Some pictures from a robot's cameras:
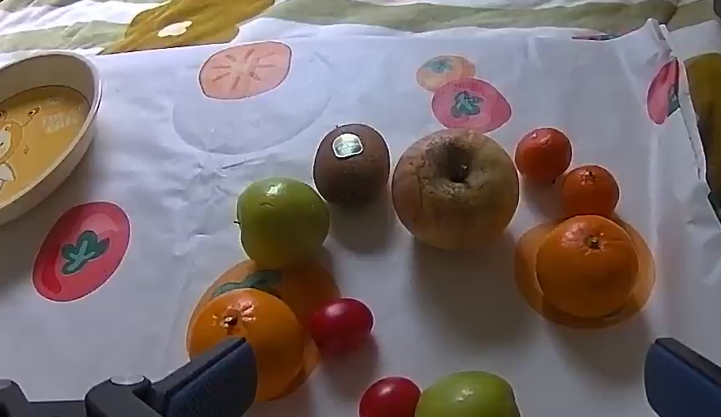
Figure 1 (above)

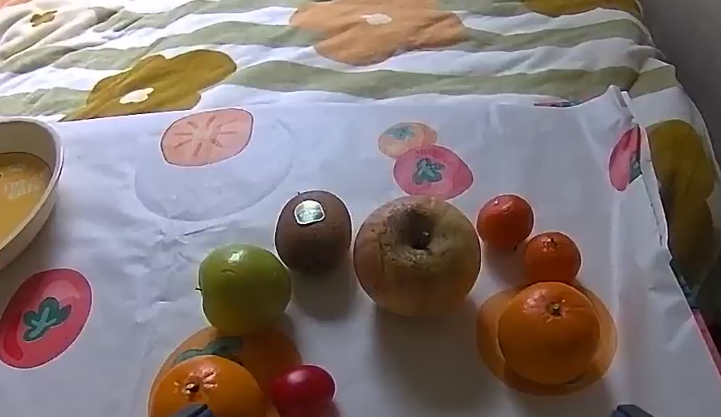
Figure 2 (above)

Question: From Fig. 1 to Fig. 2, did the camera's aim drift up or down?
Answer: up

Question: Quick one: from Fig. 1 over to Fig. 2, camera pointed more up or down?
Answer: up

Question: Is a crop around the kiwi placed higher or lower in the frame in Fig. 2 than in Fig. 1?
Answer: lower

